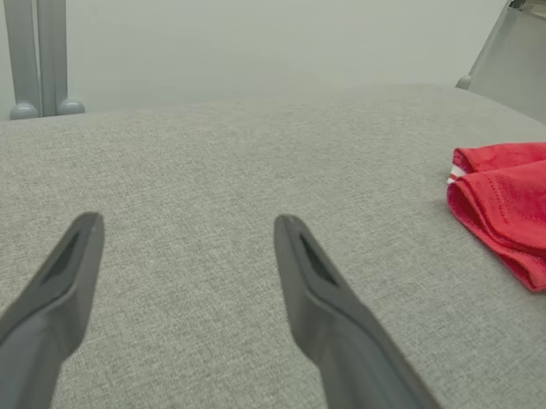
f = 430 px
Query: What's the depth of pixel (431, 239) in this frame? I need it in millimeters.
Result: ~286 millimeters
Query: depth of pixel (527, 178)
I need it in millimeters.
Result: ~303 millimeters
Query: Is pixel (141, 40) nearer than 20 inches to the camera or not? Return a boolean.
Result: false
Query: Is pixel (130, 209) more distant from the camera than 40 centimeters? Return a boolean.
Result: false
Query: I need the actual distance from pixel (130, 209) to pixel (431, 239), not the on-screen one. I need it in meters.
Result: ~0.181 meters
